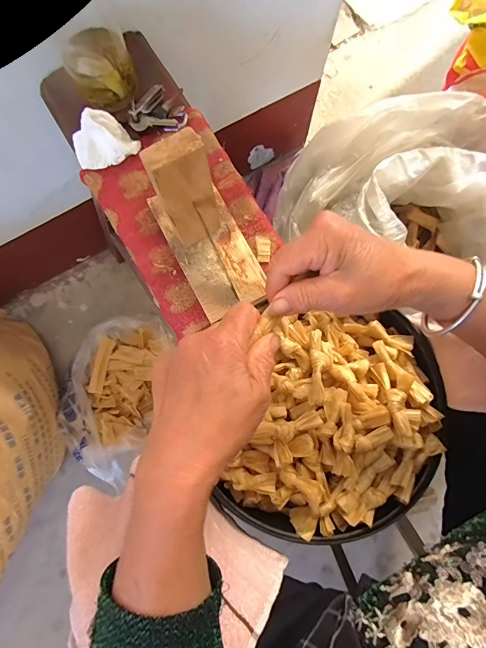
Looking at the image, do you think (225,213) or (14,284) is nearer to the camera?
(225,213)

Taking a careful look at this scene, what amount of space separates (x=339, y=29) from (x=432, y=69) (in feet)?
0.92

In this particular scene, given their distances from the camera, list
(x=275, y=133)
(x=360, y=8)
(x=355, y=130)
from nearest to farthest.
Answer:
1. (x=355, y=130)
2. (x=275, y=133)
3. (x=360, y=8)

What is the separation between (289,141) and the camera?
85.0 cm

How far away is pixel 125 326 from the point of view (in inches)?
27.92

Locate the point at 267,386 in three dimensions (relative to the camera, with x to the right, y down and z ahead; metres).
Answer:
(0.016, 0.042, 0.237)

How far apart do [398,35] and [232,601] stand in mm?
1297

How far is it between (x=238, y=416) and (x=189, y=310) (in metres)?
0.17

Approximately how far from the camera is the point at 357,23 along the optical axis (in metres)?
1.00

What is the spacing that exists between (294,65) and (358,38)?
54.3cm

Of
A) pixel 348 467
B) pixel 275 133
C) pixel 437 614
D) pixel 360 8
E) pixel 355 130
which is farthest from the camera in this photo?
pixel 360 8

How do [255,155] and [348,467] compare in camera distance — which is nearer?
[348,467]

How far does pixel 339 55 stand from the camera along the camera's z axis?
97.6 centimetres

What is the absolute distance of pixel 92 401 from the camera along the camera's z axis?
2.320 feet

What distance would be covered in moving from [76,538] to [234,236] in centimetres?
32.9

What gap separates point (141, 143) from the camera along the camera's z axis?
0.40 meters

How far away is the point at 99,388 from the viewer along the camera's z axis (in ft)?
2.34

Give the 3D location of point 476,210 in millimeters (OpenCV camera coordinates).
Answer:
(377, -182, 577)

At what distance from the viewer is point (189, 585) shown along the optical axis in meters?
0.22

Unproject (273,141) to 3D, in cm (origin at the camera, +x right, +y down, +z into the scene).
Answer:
(7.1, -42.4, 83.5)

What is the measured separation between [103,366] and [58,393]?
0.10m

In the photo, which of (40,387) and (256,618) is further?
(40,387)

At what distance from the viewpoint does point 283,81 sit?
25.70 inches
